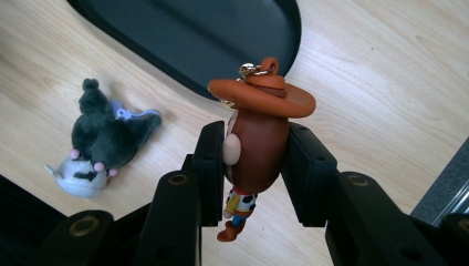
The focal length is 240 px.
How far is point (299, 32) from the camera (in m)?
0.263
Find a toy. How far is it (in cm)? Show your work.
Location: (111, 131)
Edge pixels: (75, 195), (121, 105)
Apparent size = √((121 − 75)² + (195 − 105)²) = 101 px
Actual size ≈ 11.2 cm
Depth = focal length × actual size / apparent size = 240 × 11.2 / 101 = 26.6 cm
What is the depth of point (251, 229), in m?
0.306
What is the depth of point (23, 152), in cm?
30.9
